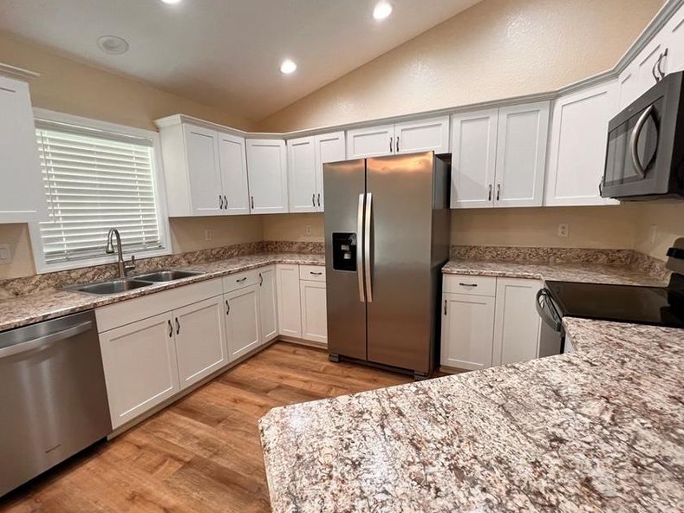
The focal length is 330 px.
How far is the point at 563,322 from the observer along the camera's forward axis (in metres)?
1.47

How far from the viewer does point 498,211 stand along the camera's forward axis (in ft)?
10.0

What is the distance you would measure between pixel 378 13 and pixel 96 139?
2418mm

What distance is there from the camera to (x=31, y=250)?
81.8 inches

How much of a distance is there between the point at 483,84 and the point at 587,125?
95 cm

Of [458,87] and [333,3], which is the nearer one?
[333,3]

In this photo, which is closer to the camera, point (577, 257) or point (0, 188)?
point (0, 188)

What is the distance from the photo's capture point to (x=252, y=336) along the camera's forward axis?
3214 millimetres

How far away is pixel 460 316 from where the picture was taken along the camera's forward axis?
2729 millimetres

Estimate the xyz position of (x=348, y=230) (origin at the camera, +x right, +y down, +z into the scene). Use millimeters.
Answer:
(41, -225, 2876)

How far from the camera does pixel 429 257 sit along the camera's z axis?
260 centimetres

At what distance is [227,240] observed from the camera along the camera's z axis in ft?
12.1

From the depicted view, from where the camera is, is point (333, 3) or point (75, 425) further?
point (333, 3)

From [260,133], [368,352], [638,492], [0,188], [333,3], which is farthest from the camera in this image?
[260,133]

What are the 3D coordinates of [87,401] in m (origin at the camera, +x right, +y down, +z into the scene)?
(-1.52, 0.87, 1.86)

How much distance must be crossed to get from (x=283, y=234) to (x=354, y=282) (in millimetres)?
1558

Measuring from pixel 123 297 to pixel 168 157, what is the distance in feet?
4.81

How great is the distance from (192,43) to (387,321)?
8.73ft

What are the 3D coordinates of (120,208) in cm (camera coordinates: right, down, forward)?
(-187, -40, 269)

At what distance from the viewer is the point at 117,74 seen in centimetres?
258

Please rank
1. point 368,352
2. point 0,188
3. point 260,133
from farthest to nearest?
point 260,133 → point 368,352 → point 0,188

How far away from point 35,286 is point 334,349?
91.7 inches

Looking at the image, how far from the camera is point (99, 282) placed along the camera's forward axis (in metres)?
2.45
